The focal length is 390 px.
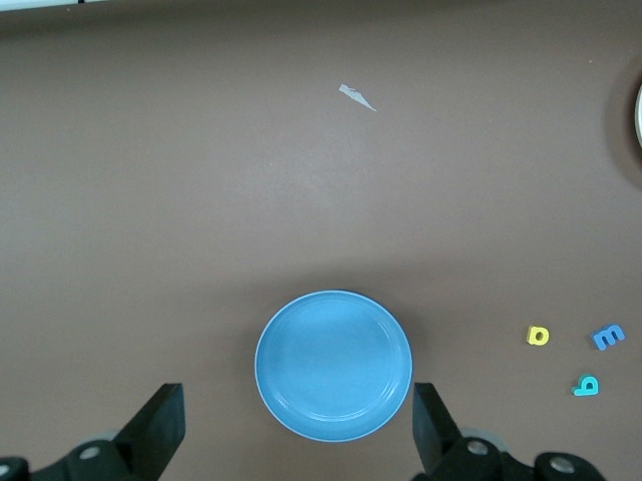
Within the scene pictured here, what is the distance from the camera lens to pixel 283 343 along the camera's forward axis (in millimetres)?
502

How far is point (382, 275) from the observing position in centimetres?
50.0

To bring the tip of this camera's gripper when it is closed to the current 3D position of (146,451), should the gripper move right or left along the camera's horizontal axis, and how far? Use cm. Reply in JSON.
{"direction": "left", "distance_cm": 4.4}

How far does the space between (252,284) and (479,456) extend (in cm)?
42.3

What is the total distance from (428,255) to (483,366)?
6.53 inches

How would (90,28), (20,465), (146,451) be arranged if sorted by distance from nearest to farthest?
1. (20,465)
2. (146,451)
3. (90,28)

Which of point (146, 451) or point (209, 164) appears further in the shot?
point (209, 164)

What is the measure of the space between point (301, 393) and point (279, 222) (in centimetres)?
22.4

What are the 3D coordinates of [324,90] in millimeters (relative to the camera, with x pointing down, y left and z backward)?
(-191, -1, -480)

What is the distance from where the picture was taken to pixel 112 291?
50.2 centimetres

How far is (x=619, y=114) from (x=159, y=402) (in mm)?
593

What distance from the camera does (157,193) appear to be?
492 millimetres

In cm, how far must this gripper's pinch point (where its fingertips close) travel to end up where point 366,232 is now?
34.6

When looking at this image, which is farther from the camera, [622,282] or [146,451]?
[622,282]

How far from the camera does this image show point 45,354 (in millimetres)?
509

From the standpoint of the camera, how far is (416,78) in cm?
47.9

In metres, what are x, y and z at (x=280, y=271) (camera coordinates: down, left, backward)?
(0.034, 0.056, -0.500)

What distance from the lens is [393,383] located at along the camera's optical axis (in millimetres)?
497

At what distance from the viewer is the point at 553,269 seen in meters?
0.500

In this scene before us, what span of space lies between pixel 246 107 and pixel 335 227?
18.7 cm

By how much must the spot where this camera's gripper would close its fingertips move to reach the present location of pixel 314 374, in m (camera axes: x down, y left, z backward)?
(0.106, 0.002, -0.341)

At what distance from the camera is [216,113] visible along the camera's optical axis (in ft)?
1.585

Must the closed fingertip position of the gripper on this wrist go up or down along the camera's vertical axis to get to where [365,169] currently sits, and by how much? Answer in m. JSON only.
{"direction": "up", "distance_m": 0.157}

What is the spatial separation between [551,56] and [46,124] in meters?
0.635

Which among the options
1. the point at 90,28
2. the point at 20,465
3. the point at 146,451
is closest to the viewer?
the point at 20,465

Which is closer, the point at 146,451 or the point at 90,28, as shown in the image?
the point at 146,451

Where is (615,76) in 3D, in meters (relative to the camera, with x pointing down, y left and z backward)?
(-0.209, -0.361, -0.479)
